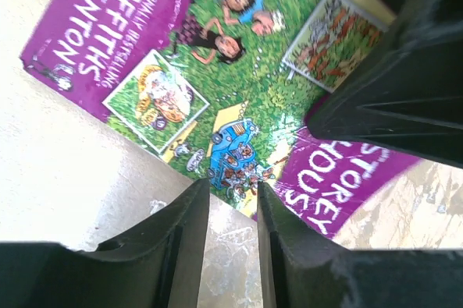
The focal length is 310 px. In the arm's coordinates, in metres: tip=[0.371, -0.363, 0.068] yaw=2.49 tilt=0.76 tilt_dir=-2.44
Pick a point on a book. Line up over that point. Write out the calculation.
Book: pixel (229, 80)
Going straight down, the gripper lands at: (225, 176)
Error right in the image ≈ 0.000 m
Error up in the image ≈ 0.051 m
Image right, in the arm's axes = (cos(yaw), sin(yaw)) = (cos(2.49), sin(2.49)) = (-0.795, 0.606)
Image up, in the arm's axes = (-sin(yaw), cos(yaw)) = (-0.606, -0.795)
Move = error right * image right + error up * image up = 0.000 * (-0.795, 0.606) + 0.051 * (-0.606, -0.795) = (-0.031, -0.041) m
Goal = tip + move = (0.371, -0.363) + (-0.031, -0.041) = (0.340, -0.404) m
Distance to move = sqrt((-0.031)^2 + (-0.041)^2) = 0.051 m
Lined up to begin with (within 0.02 m)? 0.051 >= 0.02, so no
